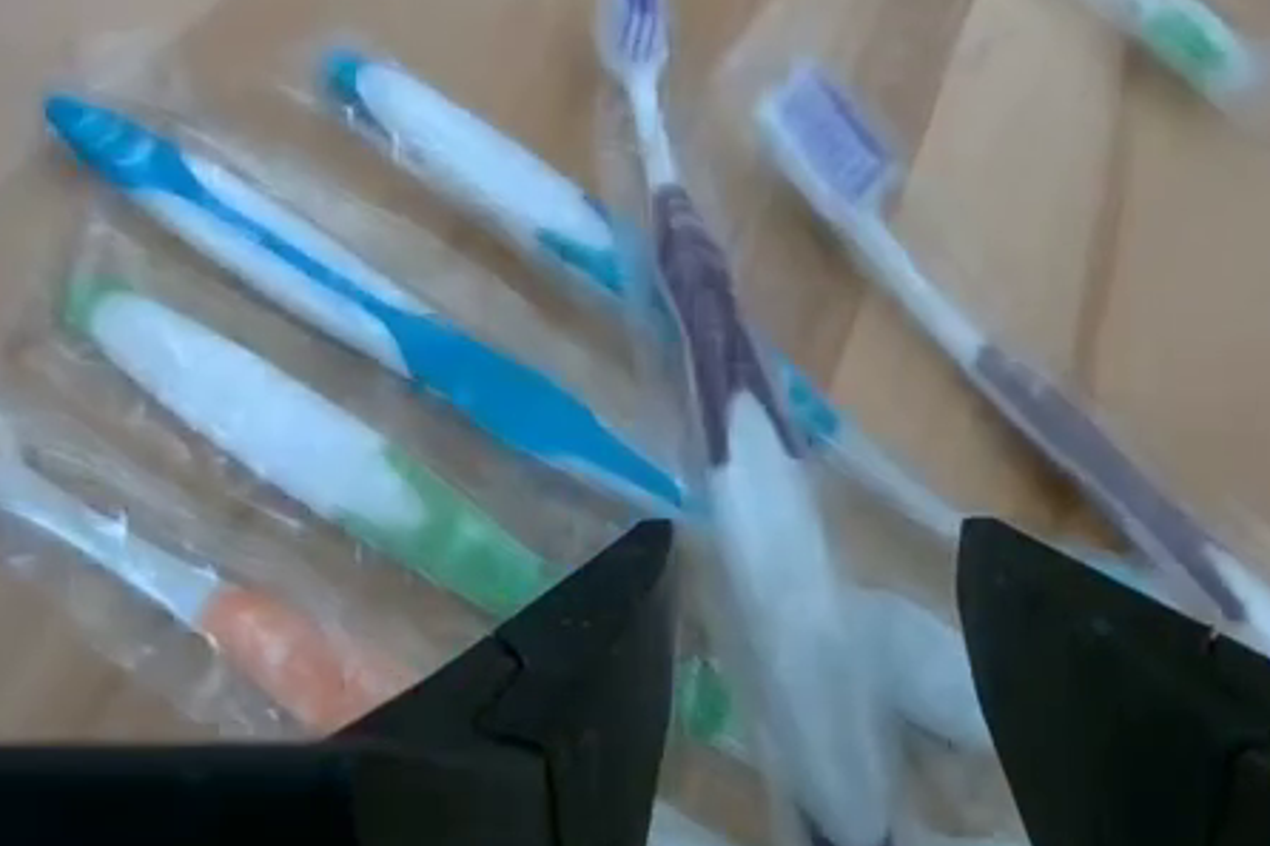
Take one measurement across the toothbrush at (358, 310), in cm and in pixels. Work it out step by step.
Physical size: about 1.2 cm
Edges: (340, 339), (381, 277)
Size in pixels = sqrt((381 - 340)^2 + (339 - 277)^2) = 74 px
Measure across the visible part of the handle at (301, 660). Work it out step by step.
Physical size: about 1.1 cm
Edges: (279, 702), (320, 627)
Size in pixels = sqrt((320 - 279)^2 + (702 - 627)^2) = 85 px
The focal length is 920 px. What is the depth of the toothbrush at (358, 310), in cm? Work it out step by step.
Depth = focal length * physical size / size in pixels = 920 * 1.2 / 74 = 14.9 cm
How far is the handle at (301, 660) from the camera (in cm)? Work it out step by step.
Depth = focal length * physical size / size in pixels = 920 * 1.1 / 85 = 11.9 cm
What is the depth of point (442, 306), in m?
0.147
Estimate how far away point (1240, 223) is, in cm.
21.0
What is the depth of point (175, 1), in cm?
17.7
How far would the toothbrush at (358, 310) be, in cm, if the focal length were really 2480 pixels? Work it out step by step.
Depth = focal length * physical size / size in pixels = 2480 * 1.2 / 74 = 40.2 cm
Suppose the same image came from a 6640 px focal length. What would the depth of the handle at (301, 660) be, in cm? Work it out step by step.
Depth = focal length * physical size / size in pixels = 6640 * 1.1 / 85 = 85.9 cm
